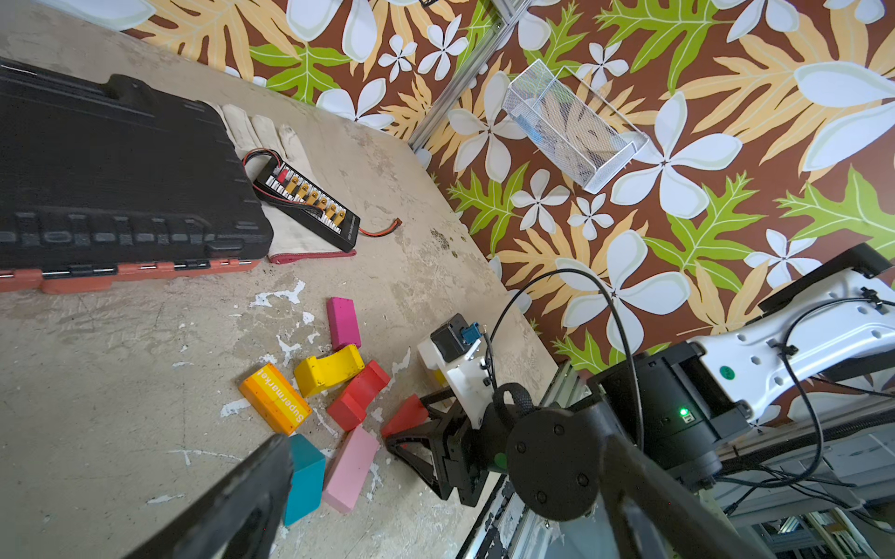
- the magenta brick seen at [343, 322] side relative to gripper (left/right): left
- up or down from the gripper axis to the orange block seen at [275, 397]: down
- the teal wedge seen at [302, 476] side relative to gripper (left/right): left
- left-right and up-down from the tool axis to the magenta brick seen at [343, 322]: 4.6 inches to the left, then 4.8 inches down
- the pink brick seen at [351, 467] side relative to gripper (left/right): left
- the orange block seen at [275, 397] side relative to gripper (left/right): left
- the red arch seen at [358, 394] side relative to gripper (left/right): left
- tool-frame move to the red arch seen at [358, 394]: 3.5 inches to the left, then 6.4 inches down, then 7.1 inches forward
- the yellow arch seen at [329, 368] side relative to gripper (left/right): left
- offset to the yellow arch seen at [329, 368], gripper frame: 4.7 inches to the left, then 5.5 inches down, then 7.5 inches forward
